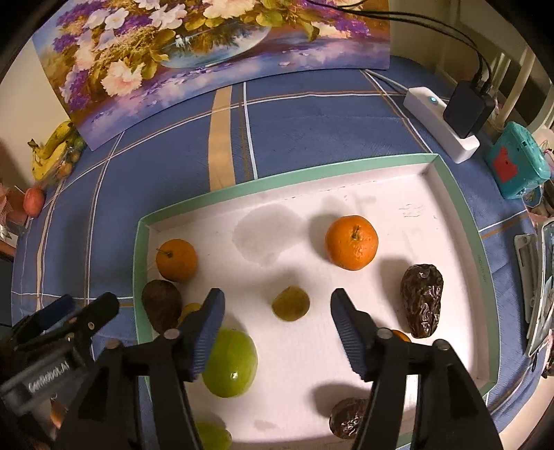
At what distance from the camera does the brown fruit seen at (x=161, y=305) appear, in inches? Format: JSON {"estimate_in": 5.5}
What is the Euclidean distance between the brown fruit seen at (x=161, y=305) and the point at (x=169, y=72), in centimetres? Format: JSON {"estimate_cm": 32.2}
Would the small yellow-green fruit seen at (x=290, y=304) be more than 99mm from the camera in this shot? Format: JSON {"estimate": true}
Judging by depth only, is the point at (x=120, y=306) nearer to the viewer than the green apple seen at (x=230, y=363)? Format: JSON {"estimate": false}
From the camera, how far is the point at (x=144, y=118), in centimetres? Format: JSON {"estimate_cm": 27.3}
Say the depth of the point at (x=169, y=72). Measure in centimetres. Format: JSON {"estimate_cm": 22.0}
